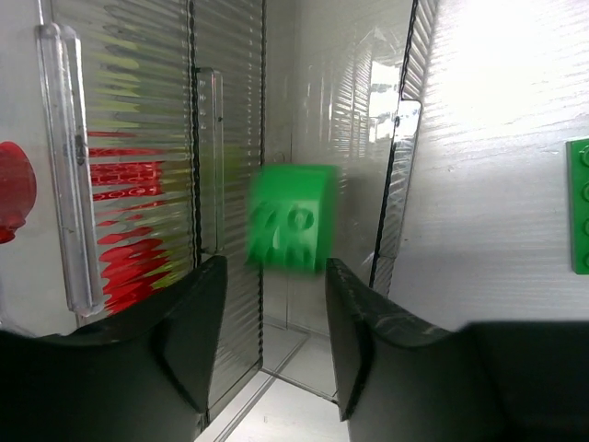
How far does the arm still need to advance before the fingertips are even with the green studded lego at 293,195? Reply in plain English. The approach depth from the fingertips to the green studded lego at 293,195 is about 4 cm.
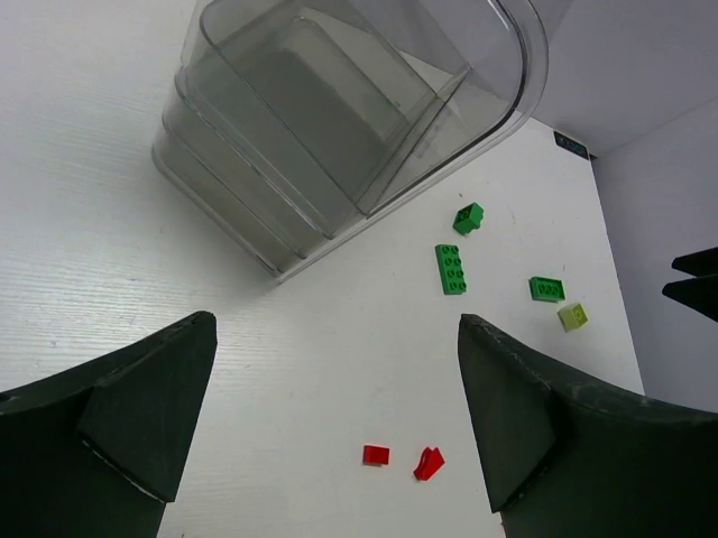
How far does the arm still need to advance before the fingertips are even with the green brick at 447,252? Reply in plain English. The approach depth from the fingertips to the green brick at 447,252 is about 30 cm.
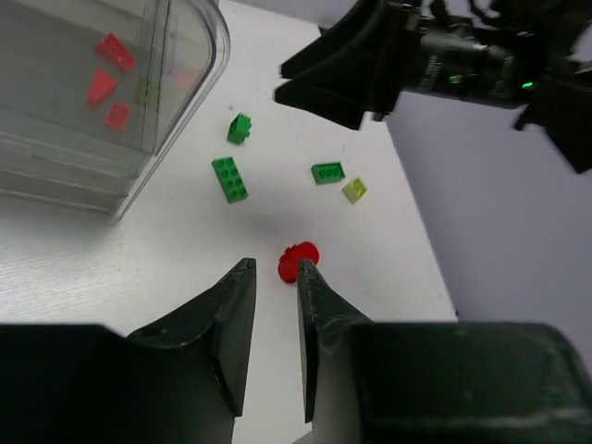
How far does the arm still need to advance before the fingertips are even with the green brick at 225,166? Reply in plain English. The approach depth from the fingertips to the green brick at 225,166 is about 31 cm.
